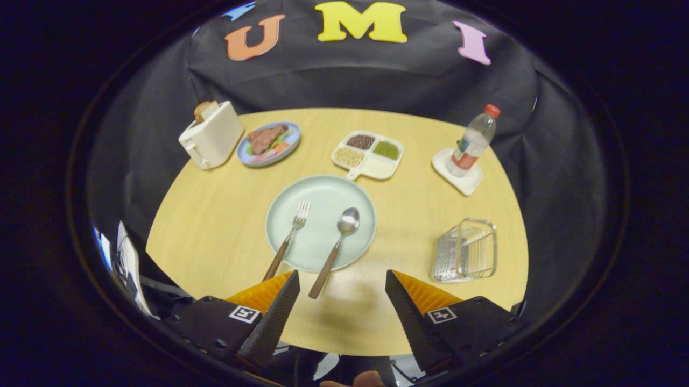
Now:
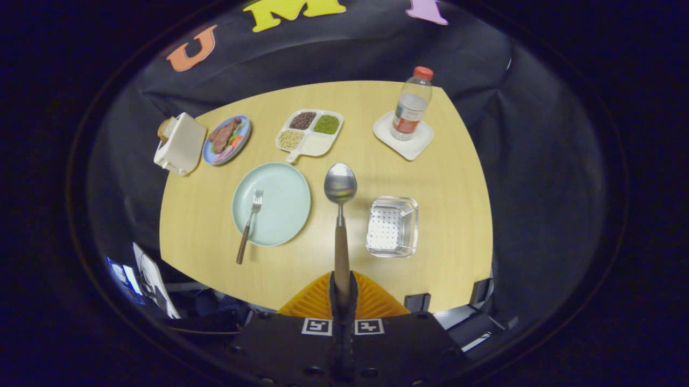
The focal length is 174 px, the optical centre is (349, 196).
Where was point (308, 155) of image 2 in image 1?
[369, 176]
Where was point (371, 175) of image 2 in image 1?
[431, 206]
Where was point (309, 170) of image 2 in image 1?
[370, 192]
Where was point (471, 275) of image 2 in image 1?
[511, 299]
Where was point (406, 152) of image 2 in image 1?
[463, 188]
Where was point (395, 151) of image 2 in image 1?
[453, 185]
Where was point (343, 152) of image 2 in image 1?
[403, 180]
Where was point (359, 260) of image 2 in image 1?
hidden
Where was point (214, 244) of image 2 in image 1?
[223, 256]
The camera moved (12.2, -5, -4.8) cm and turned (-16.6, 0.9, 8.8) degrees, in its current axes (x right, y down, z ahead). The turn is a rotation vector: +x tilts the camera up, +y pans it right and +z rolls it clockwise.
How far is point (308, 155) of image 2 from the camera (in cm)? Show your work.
Match in image 1: (369, 176)
Lens distortion: too large to triangulate
Estimated depth ≈ 39.4 cm
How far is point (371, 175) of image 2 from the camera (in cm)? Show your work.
Match in image 1: (431, 206)
Lens distortion: too large to triangulate
Estimated depth ≈ 38.3 cm
